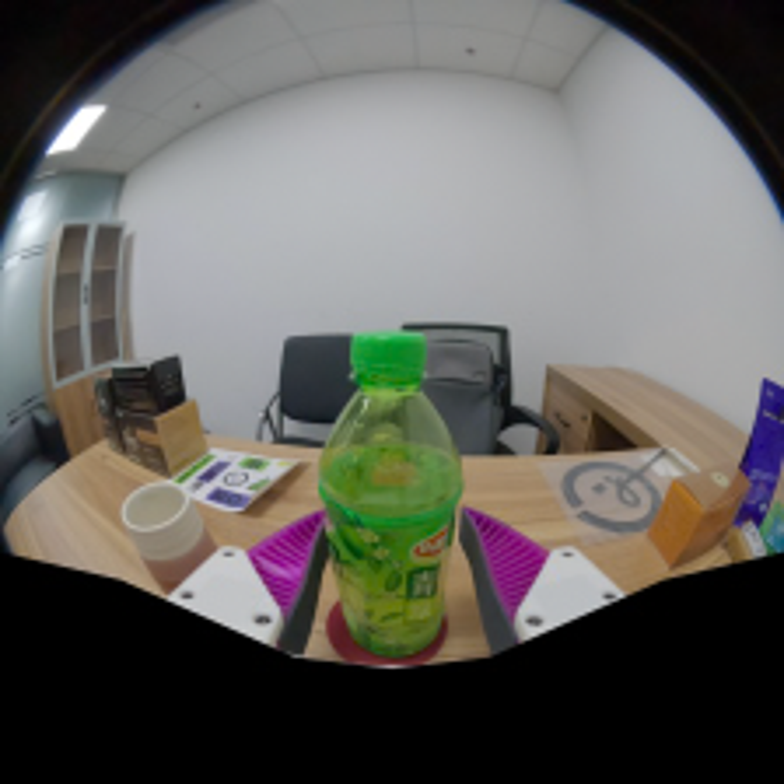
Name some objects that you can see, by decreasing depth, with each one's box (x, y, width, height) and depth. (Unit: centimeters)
- black office chair: [256, 332, 101, 116]; 127.9 cm
- black office chair: [402, 322, 158, 133]; 107.5 cm
- wooden desk organizer: [116, 399, 94, 77]; 33.6 cm
- clear plastic bag: [539, 448, 157, 94]; 29.7 cm
- white cup: [122, 483, 95, 109]; 15.7 cm

